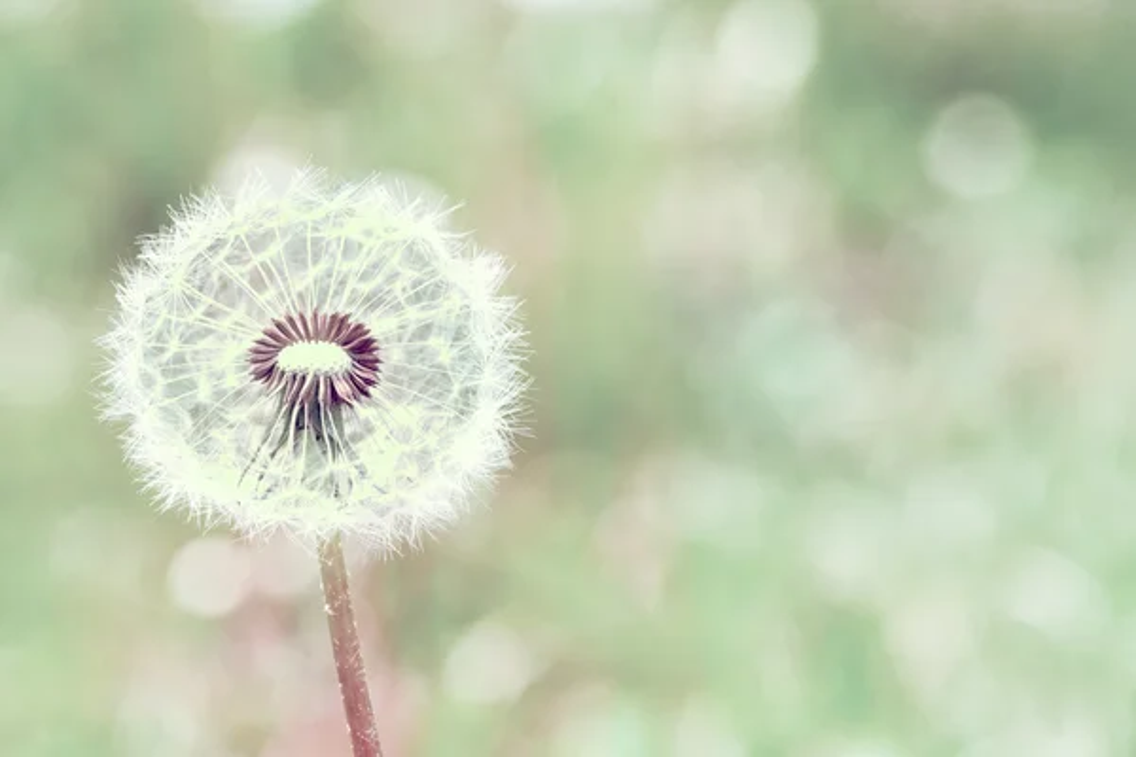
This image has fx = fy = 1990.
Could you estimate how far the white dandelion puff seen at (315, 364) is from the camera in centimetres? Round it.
20
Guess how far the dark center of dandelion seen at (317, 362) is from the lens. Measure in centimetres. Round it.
20
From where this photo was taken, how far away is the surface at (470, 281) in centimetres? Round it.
23
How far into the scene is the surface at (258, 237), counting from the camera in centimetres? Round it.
22
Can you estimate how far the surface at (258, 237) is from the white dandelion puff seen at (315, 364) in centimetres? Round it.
3
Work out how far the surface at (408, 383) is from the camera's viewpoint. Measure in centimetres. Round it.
23
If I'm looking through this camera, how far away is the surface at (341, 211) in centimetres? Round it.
23
